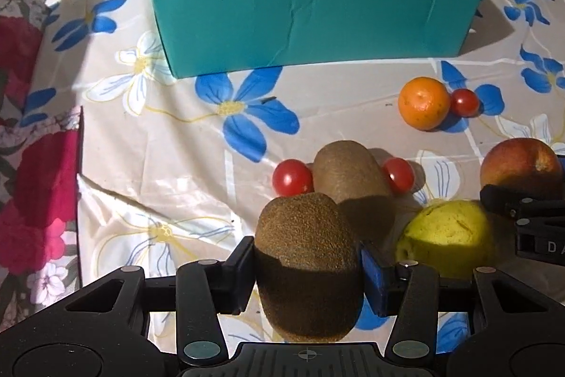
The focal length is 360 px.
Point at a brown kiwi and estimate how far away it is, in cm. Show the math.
Pixel: (307, 255)
Opposite edges: (256, 276), (359, 261)
Size in pixels = sqrt((359 - 256)**2 + (276 - 261)**2) = 104 px
Physical size ~ 3.7 cm
Distance from the camera = focal length * physical size / size in pixels = 360 * 3.7 / 104 = 12.8 cm
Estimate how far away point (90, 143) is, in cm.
25.5
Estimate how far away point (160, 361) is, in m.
0.06
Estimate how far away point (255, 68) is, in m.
0.30
